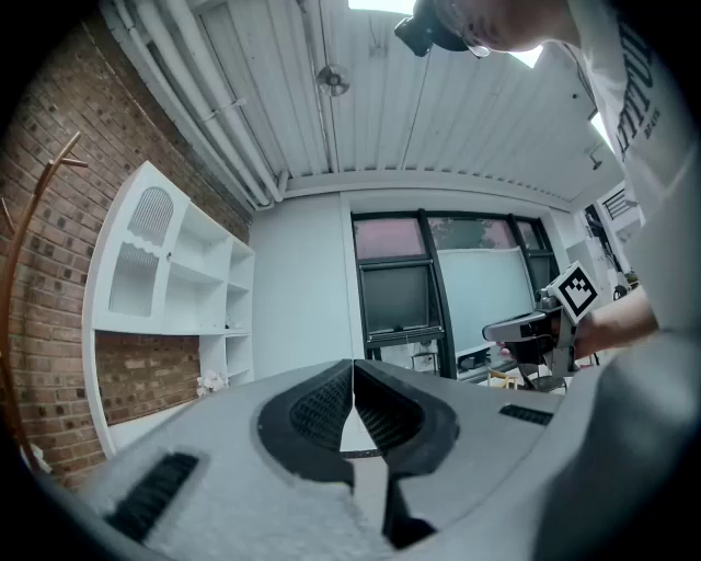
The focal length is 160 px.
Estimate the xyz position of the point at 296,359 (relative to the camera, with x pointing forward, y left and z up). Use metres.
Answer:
(1.328, 0.472, -0.697)

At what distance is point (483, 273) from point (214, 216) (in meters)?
3.06

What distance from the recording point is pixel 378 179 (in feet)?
5.59

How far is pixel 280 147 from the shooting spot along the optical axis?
1.30 meters

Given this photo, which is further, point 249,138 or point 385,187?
point 385,187

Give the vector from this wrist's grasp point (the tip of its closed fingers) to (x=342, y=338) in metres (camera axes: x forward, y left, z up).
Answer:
(1.276, 0.078, -0.447)

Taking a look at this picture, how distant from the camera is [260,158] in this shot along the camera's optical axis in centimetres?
103.5

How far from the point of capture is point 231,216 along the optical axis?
1.34m

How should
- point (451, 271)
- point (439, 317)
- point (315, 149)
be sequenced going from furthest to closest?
point (451, 271), point (439, 317), point (315, 149)

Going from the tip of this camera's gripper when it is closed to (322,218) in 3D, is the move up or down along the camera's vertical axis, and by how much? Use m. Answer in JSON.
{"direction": "up", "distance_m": 0.712}

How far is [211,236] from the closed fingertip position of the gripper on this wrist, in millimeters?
1268

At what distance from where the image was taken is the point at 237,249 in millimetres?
1102

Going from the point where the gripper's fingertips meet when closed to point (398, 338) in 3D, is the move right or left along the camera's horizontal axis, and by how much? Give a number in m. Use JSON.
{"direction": "right", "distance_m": 0.485}

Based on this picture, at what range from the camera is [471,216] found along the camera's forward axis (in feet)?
6.77

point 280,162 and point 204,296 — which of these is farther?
point 280,162

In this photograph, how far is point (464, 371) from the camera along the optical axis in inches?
66.54

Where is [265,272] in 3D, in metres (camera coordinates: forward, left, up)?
(1.537, 0.840, 0.079)

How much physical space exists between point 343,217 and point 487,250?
208.3 centimetres

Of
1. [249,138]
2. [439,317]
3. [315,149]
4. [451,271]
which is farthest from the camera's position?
[451,271]

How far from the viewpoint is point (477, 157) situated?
147.0 cm

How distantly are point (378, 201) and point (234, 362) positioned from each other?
213.5 cm

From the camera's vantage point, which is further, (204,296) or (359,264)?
(359,264)

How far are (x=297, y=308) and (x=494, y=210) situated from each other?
314.7cm

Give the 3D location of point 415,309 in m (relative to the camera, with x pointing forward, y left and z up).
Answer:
(1.841, -0.761, -0.342)

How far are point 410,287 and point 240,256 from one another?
5.786ft

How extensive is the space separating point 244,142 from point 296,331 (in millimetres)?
1547

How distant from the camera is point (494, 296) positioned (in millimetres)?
1808
